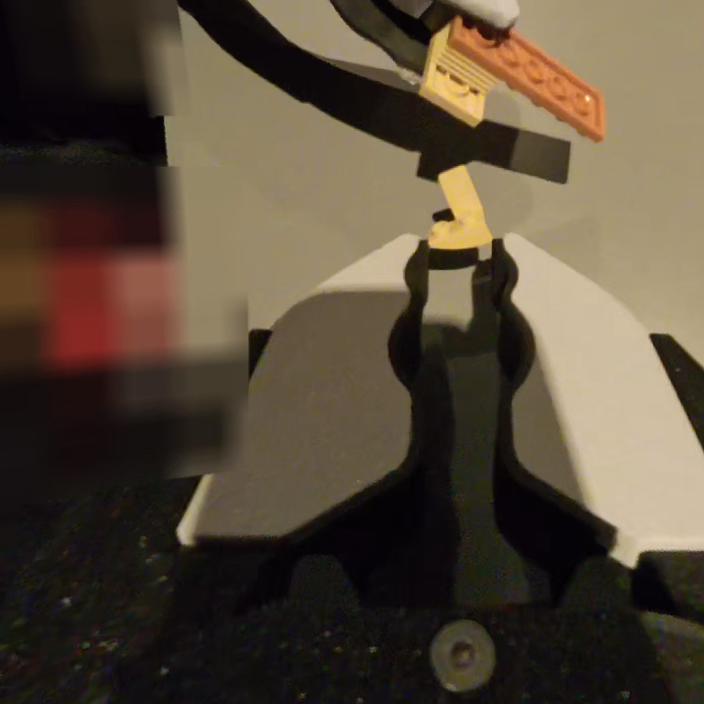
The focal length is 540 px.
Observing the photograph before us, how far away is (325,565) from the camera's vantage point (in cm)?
6.5

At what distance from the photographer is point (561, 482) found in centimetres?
6.8

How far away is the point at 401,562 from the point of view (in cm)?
15.9

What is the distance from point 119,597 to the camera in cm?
6.7

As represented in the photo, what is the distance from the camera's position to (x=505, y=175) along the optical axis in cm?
16.8

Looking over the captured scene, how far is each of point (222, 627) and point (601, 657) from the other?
3.5cm

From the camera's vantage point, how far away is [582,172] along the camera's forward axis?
0.161 meters

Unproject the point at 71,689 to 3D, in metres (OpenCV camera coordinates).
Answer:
(-0.024, 0.030, 0.061)

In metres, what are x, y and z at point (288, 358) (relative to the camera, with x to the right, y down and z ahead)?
(-0.009, 0.000, 0.093)

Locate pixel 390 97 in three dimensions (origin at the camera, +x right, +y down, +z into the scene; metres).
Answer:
(0.014, -0.090, 0.183)

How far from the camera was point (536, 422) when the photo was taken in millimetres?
76

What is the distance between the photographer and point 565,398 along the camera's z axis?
0.258 ft

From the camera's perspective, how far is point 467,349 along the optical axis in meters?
0.163
